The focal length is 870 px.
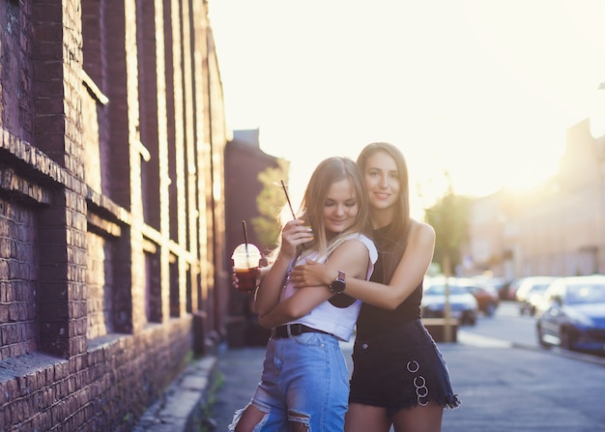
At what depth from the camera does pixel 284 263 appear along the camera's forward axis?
3.69 meters

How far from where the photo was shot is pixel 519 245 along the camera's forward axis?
7019 cm

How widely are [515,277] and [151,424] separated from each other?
67928 millimetres

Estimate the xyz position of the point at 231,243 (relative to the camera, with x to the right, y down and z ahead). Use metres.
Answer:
(-2.82, 1.07, 34.44)

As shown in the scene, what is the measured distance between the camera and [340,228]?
3.72m

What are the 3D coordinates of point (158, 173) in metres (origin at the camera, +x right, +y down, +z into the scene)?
(-1.49, -0.44, 9.02)

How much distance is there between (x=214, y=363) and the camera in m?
12.1

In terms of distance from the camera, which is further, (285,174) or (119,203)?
(285,174)

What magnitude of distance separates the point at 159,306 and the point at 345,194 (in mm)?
5350

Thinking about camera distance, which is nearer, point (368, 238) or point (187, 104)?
point (368, 238)

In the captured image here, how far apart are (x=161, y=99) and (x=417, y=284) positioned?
6.03 m

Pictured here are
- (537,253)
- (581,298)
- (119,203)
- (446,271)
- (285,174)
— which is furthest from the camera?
(537,253)

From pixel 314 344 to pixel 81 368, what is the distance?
154 cm

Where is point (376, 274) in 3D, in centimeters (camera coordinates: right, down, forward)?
(34, 27, 402)

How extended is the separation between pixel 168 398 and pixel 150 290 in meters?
1.41

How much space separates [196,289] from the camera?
46.5 feet

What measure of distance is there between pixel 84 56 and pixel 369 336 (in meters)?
3.54

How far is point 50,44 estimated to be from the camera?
13.9 feet

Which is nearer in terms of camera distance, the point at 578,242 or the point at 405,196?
the point at 405,196

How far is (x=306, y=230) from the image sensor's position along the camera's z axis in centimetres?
362

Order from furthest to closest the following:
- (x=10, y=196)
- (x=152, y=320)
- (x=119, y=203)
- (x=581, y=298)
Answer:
(x=581, y=298)
(x=152, y=320)
(x=119, y=203)
(x=10, y=196)

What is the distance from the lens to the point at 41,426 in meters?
3.62

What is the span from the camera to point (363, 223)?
12.3ft
